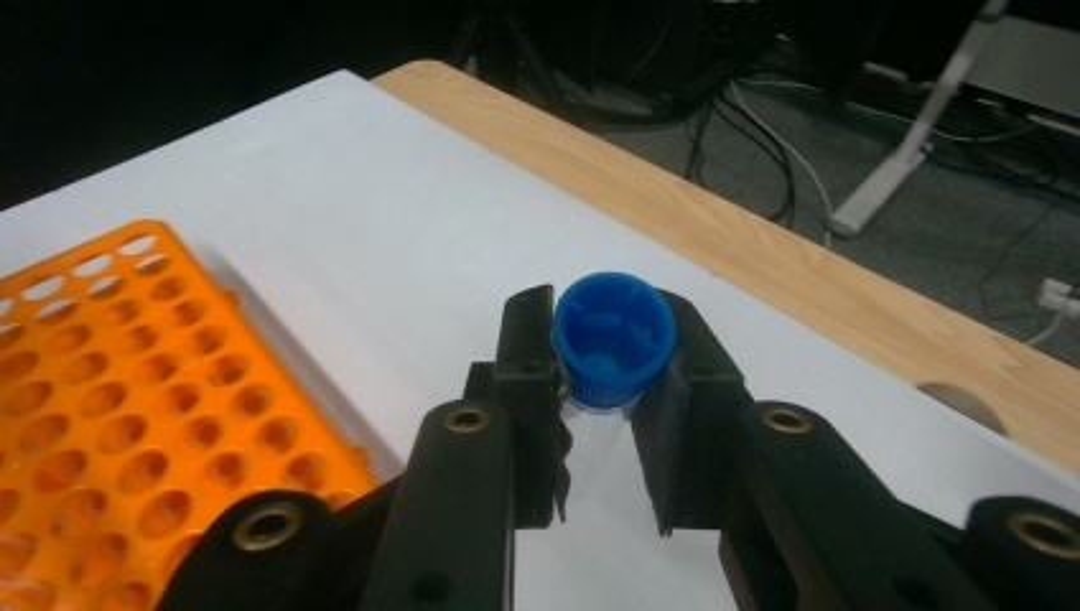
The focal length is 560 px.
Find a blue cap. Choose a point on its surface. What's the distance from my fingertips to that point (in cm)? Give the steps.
Where the fingertips would meet: pixel (582, 337), depth ≈ 11.2 cm
Blue cap: pixel (612, 311), depth ≈ 9.4 cm
Forward = object depth − fingertip depth = 9.4 − 11.2 = -1.8 cm
Right of the fingertips ≈ 0.4 cm
Down from the fingertips ≈ -0.5 cm
Total distance = √(forward² + right² + down²) = √((-1.8)² + 0.4² + (-0.5)²) = 1.9 cm
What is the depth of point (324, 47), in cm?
123.5
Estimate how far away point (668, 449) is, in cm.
8.0
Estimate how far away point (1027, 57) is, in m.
1.186
